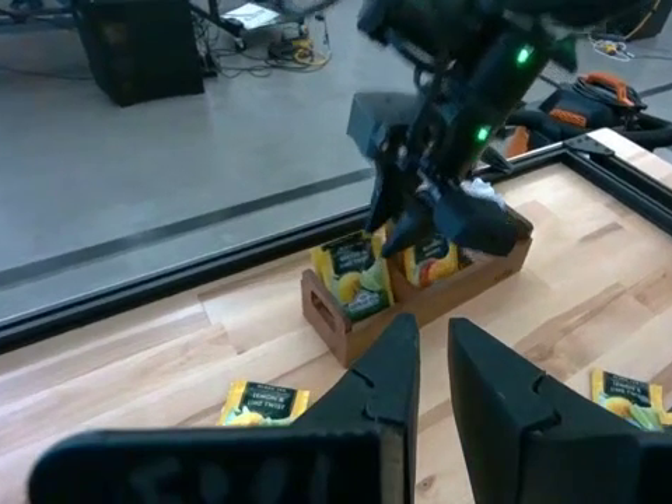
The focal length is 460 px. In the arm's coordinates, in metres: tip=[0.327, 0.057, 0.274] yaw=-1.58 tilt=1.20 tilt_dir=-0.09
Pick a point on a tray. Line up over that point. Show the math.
Tray: at (364, 329)
Spot straight below the gripper: below the picture
Gap right in the picture ~ 0.006 m
Gap up in the picture ~ 0.182 m
Picture right, in the arm's axes = (cos(yaw), sin(yaw)) = (cos(-1.58), sin(-1.58)) = (-0.009, -1.000)
Picture up, in the arm's axes = (-sin(yaw), cos(yaw)) = (1.000, -0.009)
Move = gap right * picture right + gap up * picture up = 0.006 * (-0.009, -1.000) + 0.182 * (1.000, -0.009) = (0.182, -0.008) m
Target = tip + move = (0.327, 0.057) + (0.182, -0.008) = (0.509, 0.049) m
Length of the move = sqrt(0.182**2 + (-0.008)**2) = 0.182 m
Lined up before moving (within 0.02 m)? 0.182 >= 0.02, so no
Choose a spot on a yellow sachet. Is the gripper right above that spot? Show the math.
Yellow sachet: at (345, 273)
Spot straight below the gripper: below the picture
Gap right in the picture ~ -0.017 m
Gap up in the picture ~ 0.236 m
Picture right, in the arm's axes = (cos(yaw), sin(yaw)) = (cos(-1.58), sin(-1.58)) = (-0.009, -1.000)
Picture up, in the arm's axes = (-sin(yaw), cos(yaw)) = (1.000, -0.009)
Move = gap right * picture right + gap up * picture up = -0.017 * (-0.009, -1.000) + 0.236 * (1.000, -0.009) = (0.236, 0.015) m
Target = tip + move = (0.327, 0.057) + (0.236, 0.015) = (0.563, 0.072) m
Length of the move = sqrt(0.236**2 + 0.015**2) = 0.236 m
Lined up (within 0.02 m)? 0.236 >= 0.02, so no
